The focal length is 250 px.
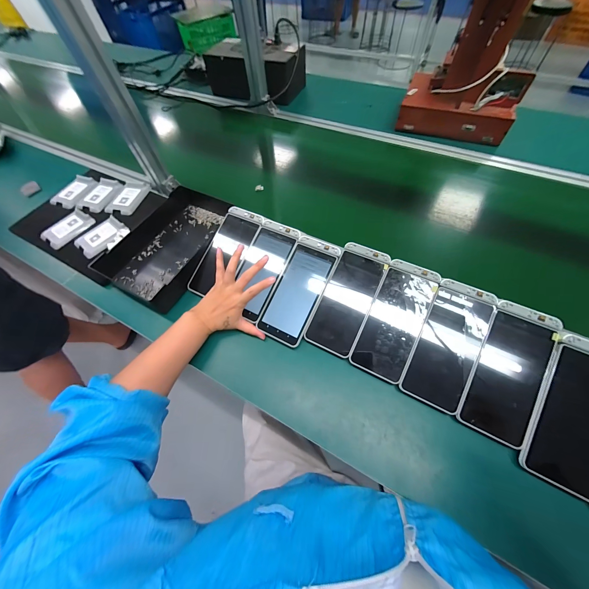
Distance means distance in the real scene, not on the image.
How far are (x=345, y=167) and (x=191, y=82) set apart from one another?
744 millimetres

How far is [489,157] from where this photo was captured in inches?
25.59

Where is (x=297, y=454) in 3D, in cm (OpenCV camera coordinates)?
(0.6, 36.4, 56.4)

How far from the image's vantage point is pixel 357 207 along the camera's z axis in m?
1.32

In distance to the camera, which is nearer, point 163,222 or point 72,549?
point 72,549

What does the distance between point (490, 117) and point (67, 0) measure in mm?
836

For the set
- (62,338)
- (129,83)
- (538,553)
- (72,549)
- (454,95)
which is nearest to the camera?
(72,549)

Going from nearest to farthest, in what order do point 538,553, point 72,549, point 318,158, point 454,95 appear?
point 72,549 < point 538,553 < point 454,95 < point 318,158

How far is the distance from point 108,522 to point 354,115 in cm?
111.2

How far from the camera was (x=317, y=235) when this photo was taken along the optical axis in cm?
146.3

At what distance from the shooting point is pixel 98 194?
63.5 centimetres

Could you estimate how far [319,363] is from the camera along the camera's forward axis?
394 millimetres

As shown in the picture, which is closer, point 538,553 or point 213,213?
point 538,553

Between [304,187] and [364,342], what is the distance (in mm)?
1180

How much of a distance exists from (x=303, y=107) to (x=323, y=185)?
43.6cm

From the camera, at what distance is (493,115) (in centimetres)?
59.8

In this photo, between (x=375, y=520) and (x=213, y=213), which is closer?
(x=375, y=520)

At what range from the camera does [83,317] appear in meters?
1.32

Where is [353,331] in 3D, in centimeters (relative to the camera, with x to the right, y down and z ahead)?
(9.4, 6.0, 39.5)

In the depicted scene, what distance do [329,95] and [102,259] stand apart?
2.944ft

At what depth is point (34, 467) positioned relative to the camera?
0.24 m

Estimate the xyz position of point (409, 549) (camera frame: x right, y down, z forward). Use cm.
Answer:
(9.5, 20.9, 20.4)

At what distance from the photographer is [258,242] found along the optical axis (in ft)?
1.52
